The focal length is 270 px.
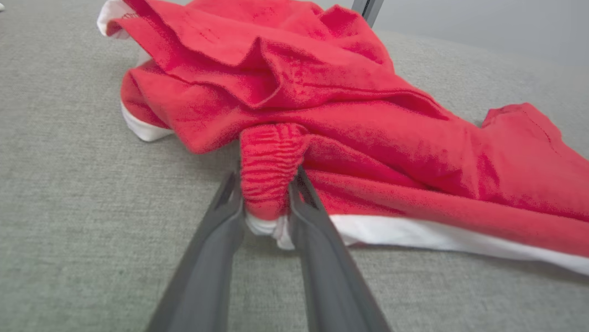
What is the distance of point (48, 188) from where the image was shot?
11.1 cm

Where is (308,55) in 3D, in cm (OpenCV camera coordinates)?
(0.5, -4.0, 9.7)

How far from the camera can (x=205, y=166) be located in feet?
0.44

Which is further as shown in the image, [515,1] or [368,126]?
[515,1]

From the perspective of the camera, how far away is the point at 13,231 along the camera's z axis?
0.10 metres

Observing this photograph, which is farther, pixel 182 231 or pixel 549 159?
pixel 549 159

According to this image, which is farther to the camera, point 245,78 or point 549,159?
point 549,159

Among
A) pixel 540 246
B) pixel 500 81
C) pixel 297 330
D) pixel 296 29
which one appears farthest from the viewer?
pixel 500 81

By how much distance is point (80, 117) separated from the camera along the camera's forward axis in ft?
0.46

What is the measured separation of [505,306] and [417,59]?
213 mm

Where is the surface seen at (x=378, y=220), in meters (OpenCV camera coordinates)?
(0.036, 0.023, 0.122)

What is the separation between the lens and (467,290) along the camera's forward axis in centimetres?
12.3

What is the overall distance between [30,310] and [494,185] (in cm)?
19.3

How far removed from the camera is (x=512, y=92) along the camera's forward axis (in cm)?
25.0

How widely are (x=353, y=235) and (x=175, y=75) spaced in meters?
0.10

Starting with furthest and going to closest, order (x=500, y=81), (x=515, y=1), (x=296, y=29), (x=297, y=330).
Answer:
1. (x=515, y=1)
2. (x=500, y=81)
3. (x=296, y=29)
4. (x=297, y=330)

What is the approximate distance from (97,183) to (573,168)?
0.829 feet

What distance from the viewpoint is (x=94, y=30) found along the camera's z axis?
0.20 m

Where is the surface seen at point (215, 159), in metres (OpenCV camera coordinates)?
(-0.041, -0.003, 0.138)

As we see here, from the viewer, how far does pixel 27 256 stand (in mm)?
94

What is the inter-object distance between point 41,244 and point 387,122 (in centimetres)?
14.7

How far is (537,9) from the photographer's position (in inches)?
24.46

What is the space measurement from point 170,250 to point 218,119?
0.06 metres
